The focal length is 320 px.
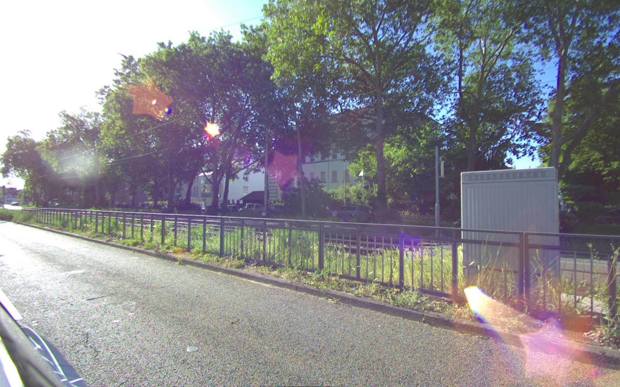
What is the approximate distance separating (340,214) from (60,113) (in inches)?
2081

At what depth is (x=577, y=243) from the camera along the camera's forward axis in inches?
124

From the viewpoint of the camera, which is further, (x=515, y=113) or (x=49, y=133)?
(x=49, y=133)

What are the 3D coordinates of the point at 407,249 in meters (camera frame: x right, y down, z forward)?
(3.35, 1.83, 10.57)

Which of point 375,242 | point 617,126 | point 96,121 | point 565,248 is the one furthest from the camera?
point 96,121

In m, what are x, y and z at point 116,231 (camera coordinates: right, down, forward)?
(-7.56, 1.50, 12.88)

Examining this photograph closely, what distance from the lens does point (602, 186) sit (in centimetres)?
3256

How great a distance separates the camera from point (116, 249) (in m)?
9.64

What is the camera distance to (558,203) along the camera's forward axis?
3594 mm

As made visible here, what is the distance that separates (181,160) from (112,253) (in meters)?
39.0

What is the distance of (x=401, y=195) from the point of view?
4286 centimetres

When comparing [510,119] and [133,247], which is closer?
[133,247]

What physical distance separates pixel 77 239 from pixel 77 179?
2706 inches

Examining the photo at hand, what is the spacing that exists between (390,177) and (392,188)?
1675 mm

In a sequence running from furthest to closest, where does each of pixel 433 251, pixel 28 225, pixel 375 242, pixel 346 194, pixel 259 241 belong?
pixel 346 194
pixel 28 225
pixel 375 242
pixel 433 251
pixel 259 241

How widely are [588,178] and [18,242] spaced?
44.9m

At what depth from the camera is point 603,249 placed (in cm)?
311

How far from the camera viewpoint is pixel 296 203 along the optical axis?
29887 mm

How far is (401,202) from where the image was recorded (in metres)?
42.9

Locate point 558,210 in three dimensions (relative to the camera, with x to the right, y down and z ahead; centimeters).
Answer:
(283, 19, 360)

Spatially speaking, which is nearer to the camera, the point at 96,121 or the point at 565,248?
the point at 565,248

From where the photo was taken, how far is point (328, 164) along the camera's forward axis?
50.9 meters

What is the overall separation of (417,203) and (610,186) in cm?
1943
